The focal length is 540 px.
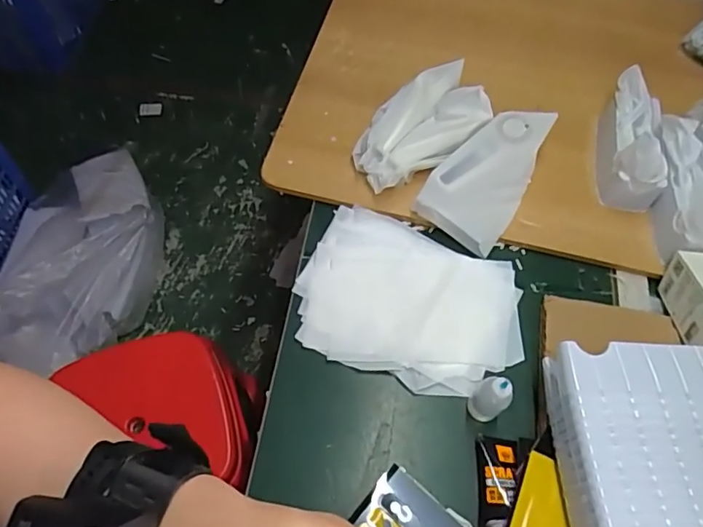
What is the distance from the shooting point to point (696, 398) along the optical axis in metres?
0.517

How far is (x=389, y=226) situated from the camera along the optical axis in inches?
27.91

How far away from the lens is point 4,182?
53.07 inches

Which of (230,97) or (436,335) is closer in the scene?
(436,335)

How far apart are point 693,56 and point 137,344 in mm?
1019

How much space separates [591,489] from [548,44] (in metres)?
0.699

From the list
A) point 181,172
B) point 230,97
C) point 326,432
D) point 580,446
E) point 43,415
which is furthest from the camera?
point 230,97

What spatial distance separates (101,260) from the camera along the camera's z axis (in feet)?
4.170

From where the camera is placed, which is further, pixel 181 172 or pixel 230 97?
pixel 230 97

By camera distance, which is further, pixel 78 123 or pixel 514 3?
pixel 78 123

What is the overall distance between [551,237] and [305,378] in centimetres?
36.6

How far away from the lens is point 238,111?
1738mm

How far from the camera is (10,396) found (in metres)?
0.307

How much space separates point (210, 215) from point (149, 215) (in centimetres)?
19.3

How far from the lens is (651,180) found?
27.12 inches

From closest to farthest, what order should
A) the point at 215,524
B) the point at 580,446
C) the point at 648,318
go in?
the point at 215,524 < the point at 580,446 < the point at 648,318

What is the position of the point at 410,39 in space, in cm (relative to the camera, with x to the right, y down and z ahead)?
(9.4, -35.6, 85.3)

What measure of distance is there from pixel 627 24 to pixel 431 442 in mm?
783

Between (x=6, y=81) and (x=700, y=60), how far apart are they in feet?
6.002

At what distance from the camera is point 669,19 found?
924 millimetres

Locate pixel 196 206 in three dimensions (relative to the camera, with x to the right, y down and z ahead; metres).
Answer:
(-0.446, -0.164, 1.541)

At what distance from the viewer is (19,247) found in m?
1.271

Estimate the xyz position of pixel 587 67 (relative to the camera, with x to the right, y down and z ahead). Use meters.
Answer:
(0.386, -0.320, 0.877)
